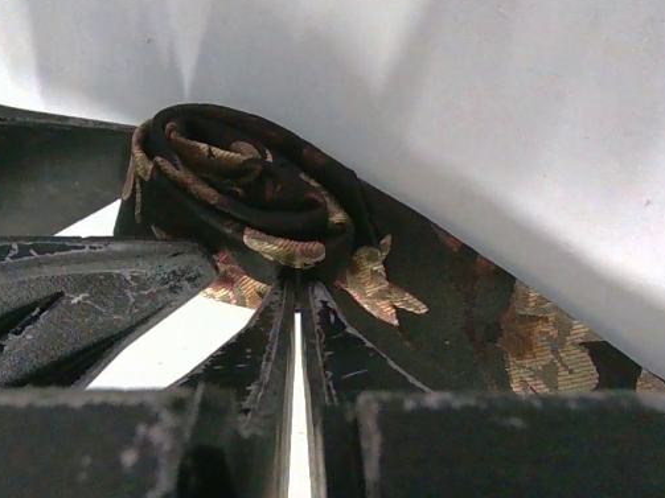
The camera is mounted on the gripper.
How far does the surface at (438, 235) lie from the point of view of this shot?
The surface at (438, 235) sits about 5.4 in away.
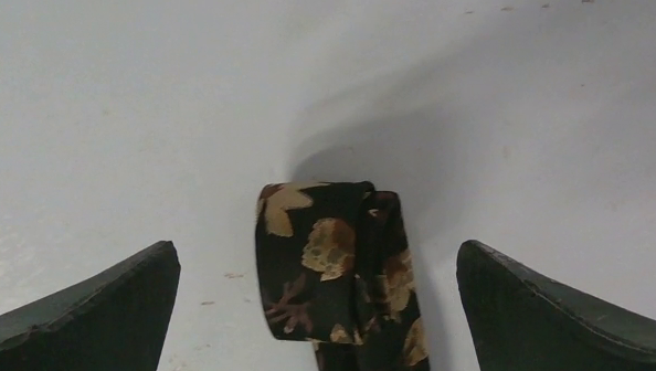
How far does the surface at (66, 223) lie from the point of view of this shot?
The surface at (66, 223) sits about 8.1 in away.
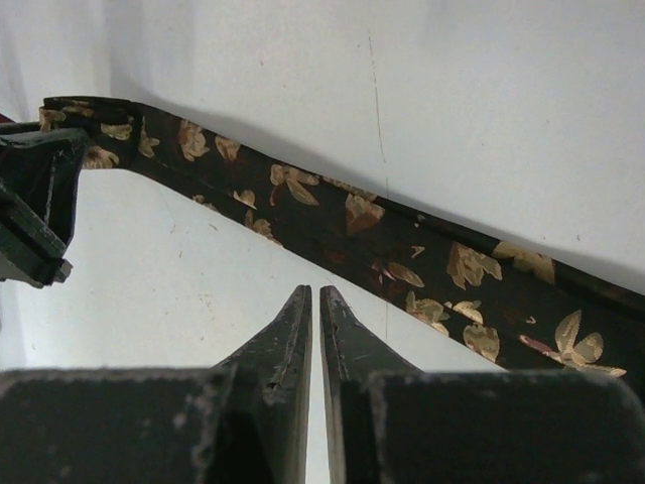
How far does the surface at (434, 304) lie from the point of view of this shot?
The surface at (434, 304) sits about 8.7 in away.
